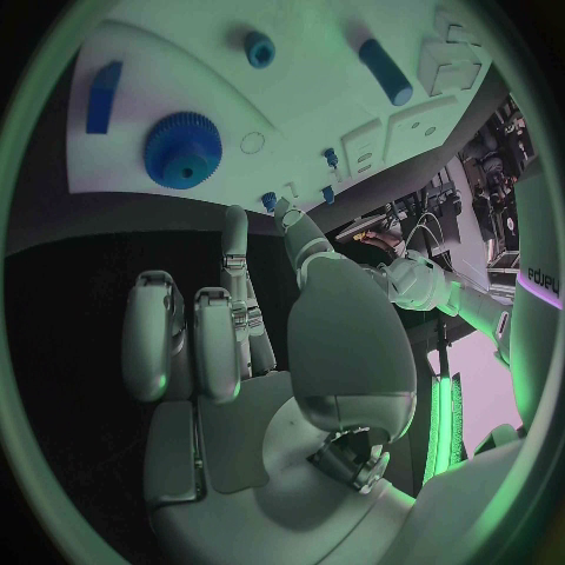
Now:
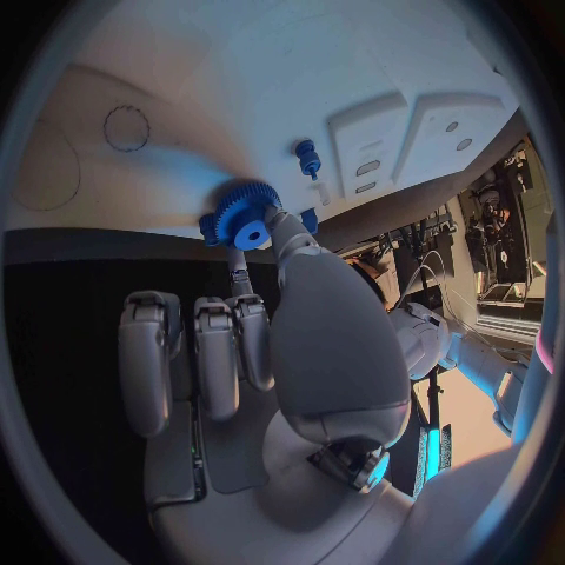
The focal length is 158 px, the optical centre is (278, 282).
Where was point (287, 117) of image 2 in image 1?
[322, 139]
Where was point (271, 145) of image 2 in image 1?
[313, 152]
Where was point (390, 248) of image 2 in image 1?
[396, 220]
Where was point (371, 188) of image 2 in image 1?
[368, 168]
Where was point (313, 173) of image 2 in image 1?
[334, 165]
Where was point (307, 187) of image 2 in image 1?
[328, 173]
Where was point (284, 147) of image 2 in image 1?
[318, 153]
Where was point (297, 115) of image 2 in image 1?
[327, 138]
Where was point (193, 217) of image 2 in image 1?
[259, 194]
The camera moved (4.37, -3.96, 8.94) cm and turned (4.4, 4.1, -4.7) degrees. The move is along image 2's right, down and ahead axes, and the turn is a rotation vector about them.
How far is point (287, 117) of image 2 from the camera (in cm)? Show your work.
Same point in image 1: (322, 139)
Lens distortion: too large to triangulate
Depth ~ 6.9 cm
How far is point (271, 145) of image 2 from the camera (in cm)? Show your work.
Same point in image 1: (313, 152)
Lens distortion: too large to triangulate
Depth ~ 8.6 cm
